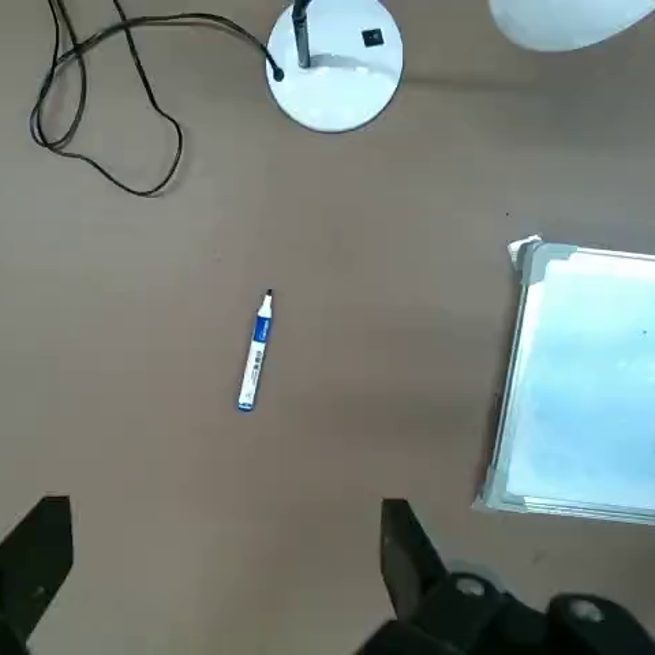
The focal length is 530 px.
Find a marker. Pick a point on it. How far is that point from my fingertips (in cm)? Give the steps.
Where the fingertips would meet: at (229, 506), depth ≈ 15.6 cm
Marker: at (262, 319), depth ≈ 57.3 cm
Forward = object depth − fingertip depth = 57.3 − 15.6 = 41.7 cm
Right of the fingertips ≈ 1.4 cm
Down from the fingertips ≈ -6.7 cm
Straight-line distance = √(forward² + right² + down²) = √(41.7² + 1.4² + (-6.7)²) = 42.3 cm
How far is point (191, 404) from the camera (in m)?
0.597
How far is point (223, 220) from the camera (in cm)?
57.2
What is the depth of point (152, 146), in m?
0.565
